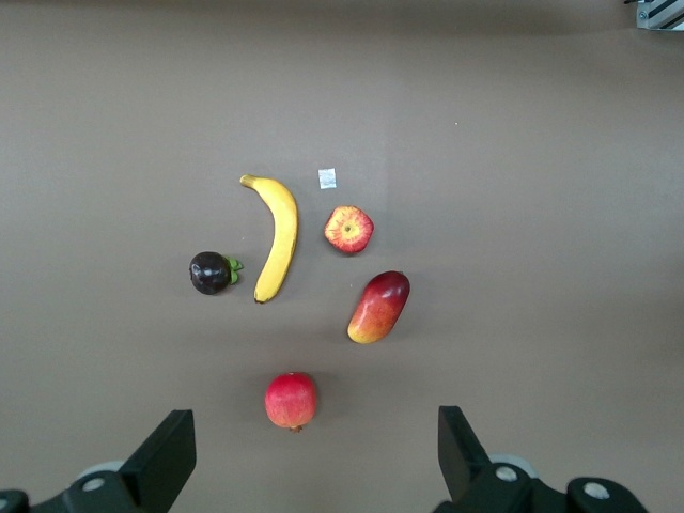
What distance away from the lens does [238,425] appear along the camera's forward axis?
2.146ft

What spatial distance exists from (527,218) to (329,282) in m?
0.328

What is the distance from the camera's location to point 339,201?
63.8 centimetres

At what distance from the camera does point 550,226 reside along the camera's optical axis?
65.6 centimetres

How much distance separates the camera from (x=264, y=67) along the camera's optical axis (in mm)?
618

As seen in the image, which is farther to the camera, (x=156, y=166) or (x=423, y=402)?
(x=423, y=402)

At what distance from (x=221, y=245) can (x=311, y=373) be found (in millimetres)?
244

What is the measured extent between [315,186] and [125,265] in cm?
31.4

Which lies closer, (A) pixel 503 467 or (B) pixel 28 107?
(A) pixel 503 467

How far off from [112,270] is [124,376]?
16.6cm

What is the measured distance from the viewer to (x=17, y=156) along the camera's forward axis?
0.608m

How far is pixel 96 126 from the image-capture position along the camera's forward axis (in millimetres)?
611

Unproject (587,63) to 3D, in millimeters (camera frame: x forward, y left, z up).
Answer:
(643, -379, 309)

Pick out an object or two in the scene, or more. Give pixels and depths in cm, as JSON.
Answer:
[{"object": "fruits", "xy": [291, 401], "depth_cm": 59.4}, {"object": "small white scrap", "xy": [326, 177], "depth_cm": 63.4}]

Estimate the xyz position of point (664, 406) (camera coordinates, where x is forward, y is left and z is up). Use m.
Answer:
(0.689, -0.534, -0.244)

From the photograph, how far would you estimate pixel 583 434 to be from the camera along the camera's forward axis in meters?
0.684

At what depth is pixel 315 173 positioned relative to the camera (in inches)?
24.91
